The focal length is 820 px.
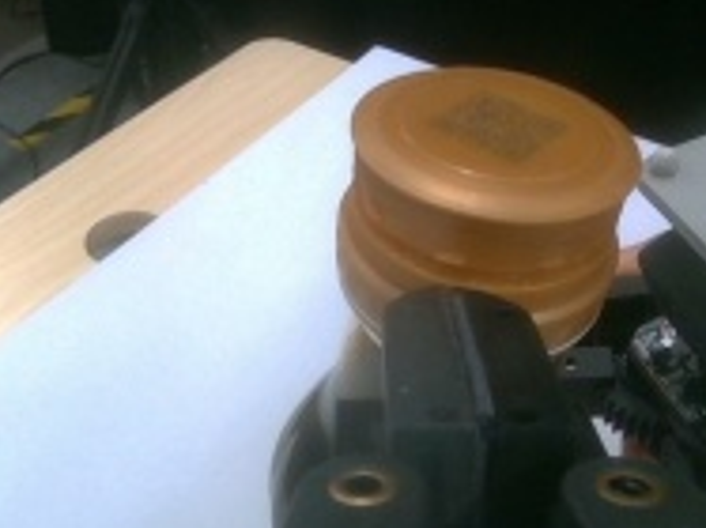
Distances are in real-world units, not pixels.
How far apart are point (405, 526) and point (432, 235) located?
5.0 centimetres

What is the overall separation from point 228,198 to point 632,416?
0.336 meters

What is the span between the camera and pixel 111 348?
15.80 inches

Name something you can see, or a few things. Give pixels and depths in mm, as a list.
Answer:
- copper-coloured cap (488, 224): 100 mm

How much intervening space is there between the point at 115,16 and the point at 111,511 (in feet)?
4.830

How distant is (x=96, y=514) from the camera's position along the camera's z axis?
1.100 feet

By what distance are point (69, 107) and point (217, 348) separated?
58.87 inches

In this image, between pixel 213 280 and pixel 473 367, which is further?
pixel 213 280

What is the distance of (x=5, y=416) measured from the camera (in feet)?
1.209

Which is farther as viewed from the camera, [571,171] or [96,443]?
[96,443]

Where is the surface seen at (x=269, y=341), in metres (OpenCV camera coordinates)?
(-0.041, 0.039, 0.410)

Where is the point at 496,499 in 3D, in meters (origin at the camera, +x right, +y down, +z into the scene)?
(0.014, 0.023, 0.079)

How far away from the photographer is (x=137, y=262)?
446 millimetres

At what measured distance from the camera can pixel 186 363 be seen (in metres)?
0.396

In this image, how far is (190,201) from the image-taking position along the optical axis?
0.485 meters

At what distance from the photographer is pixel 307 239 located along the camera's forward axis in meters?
0.468

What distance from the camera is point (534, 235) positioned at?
103mm

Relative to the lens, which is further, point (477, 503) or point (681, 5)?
point (681, 5)
